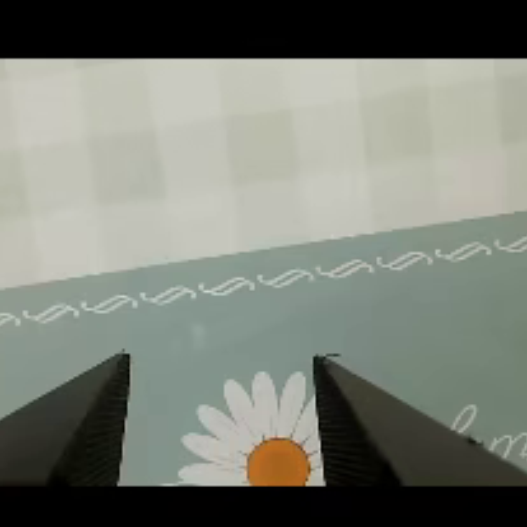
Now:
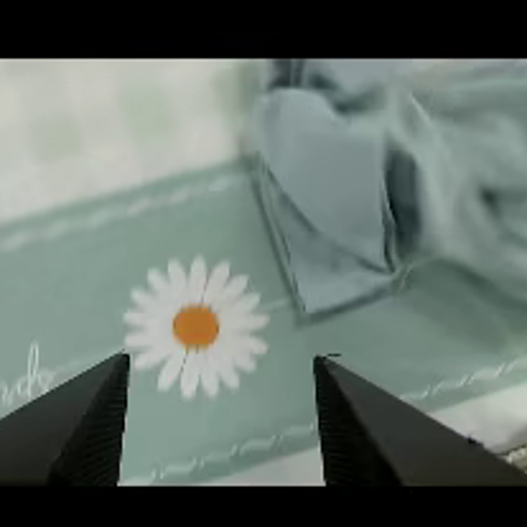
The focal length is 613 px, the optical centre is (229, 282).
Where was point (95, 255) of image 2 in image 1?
[157, 351]
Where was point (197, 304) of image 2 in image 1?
[285, 439]
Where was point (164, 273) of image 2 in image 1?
[247, 388]
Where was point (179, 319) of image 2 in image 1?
[259, 457]
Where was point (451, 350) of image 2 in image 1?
out of view
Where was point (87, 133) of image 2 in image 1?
[170, 181]
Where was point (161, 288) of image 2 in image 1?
[240, 409]
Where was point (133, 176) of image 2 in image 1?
[224, 249]
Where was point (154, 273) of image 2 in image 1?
[233, 386]
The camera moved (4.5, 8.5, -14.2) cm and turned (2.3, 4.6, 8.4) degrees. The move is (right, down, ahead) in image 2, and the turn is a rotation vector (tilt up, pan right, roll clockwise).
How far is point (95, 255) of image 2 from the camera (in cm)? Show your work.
Match in image 1: (157, 351)
Lens distortion: small
Without the rotation = (157, 351) rotated by (-2.3, -4.6, -8.4) degrees = (119, 391)
Parallax in y = 391 - 255 = 136 px
Pixels from centre = 391 - 282 = 109 px
Depth = (focal length × move down - pixels from centre × move ahead) / parallax = (613 × 8.5 - 109 × (-14.2)) / 136 = (5210.5 - (-1547.8)) / 136 = 6758.3 / 136 = 49.7 cm
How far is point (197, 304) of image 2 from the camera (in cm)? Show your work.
Match in image 1: (285, 439)
Lens distortion: small
Without the rotation = (285, 439) rotated by (-2.3, -4.6, -8.4) degrees = (260, 458)
Parallax in y = 458 - 304 = 154 px
Pixels from centre = 458 - 282 = 176 px
Depth = (focal length × move down - pixels from centre × move ahead) / parallax = (613 × 8.5 - 176 × (-14.2)) / 154 = (5210.5 - (-2499.2)) / 154 = 7709.7 / 154 = 50.1 cm
